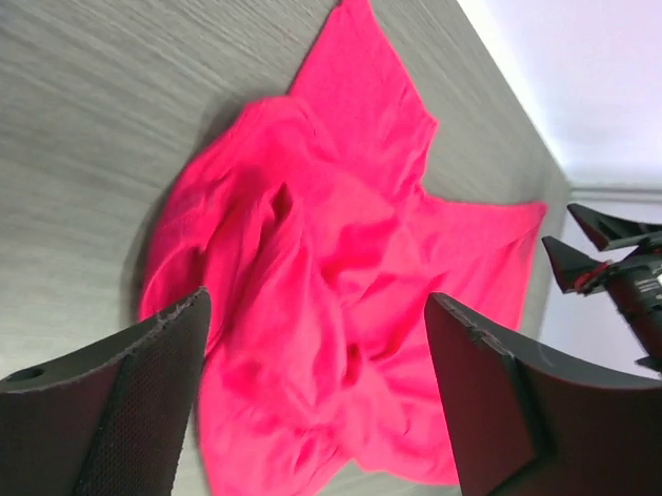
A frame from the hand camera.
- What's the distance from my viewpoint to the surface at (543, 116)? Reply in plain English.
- Somewhere near 589 mm.
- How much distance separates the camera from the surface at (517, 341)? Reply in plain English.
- It's about 94 mm away.
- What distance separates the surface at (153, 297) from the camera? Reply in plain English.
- That's 215 mm.
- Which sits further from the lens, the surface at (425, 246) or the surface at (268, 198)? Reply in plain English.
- Probably the surface at (425, 246).
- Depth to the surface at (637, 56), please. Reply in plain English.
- Roughly 429 mm from the viewpoint.
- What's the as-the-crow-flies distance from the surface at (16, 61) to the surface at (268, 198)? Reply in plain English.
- Estimated: 125 mm.
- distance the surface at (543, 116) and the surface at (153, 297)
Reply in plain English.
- Just about 587 mm.
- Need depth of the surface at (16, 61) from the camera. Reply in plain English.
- About 168 mm.
